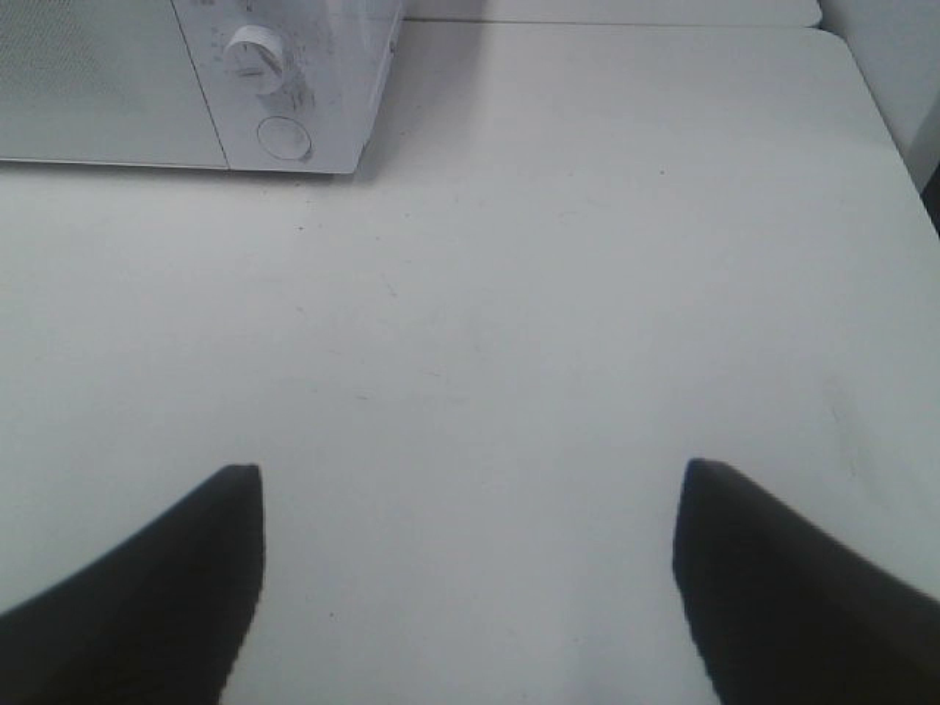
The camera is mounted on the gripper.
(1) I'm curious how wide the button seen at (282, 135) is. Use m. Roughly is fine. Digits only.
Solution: 0.03
